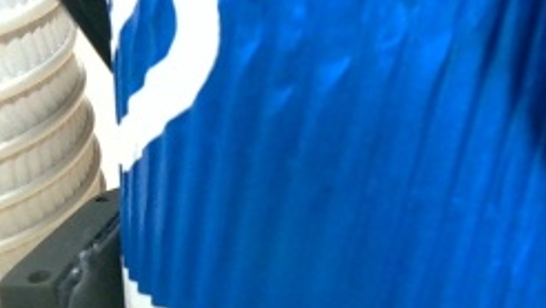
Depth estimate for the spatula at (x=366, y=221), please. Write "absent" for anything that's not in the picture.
absent
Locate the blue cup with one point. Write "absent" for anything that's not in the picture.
(x=345, y=134)
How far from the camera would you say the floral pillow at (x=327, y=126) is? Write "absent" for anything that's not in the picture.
absent
